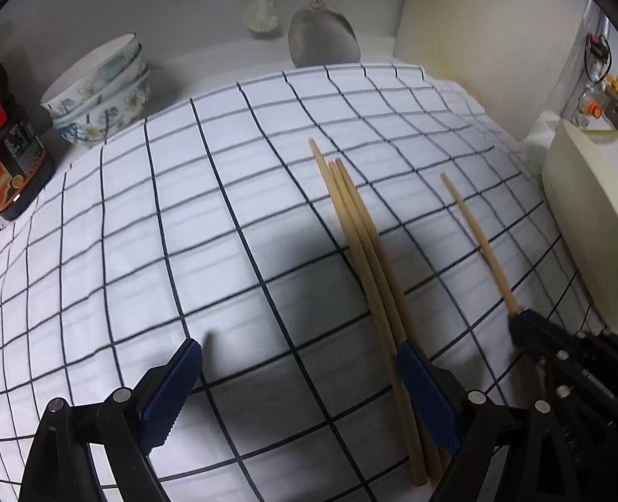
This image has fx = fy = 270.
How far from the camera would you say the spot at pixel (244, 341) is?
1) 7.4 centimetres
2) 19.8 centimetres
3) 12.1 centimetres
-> 3
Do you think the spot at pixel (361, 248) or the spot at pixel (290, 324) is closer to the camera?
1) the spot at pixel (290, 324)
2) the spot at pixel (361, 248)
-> 1
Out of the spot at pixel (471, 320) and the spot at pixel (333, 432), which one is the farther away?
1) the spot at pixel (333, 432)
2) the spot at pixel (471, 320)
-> 2
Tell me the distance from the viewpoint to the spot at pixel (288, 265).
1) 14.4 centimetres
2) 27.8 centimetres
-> 1
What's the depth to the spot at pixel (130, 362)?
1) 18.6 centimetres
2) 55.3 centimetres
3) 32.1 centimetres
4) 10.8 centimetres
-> 4
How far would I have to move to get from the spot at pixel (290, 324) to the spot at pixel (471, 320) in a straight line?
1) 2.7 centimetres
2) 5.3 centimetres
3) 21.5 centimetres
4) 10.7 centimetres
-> 4
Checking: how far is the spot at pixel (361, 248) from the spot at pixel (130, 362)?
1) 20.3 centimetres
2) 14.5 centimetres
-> 2
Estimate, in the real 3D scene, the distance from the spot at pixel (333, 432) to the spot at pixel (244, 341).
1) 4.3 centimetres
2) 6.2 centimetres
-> 2
